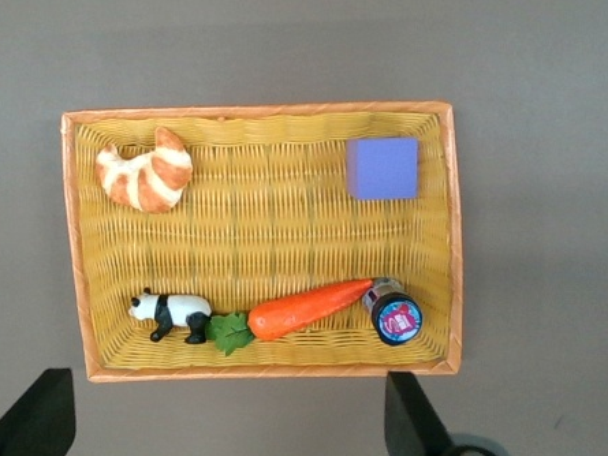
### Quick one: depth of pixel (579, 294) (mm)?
640

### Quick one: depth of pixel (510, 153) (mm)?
611

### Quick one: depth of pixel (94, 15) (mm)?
557

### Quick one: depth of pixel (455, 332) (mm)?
563

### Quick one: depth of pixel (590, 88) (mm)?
607

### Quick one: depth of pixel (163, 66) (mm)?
570

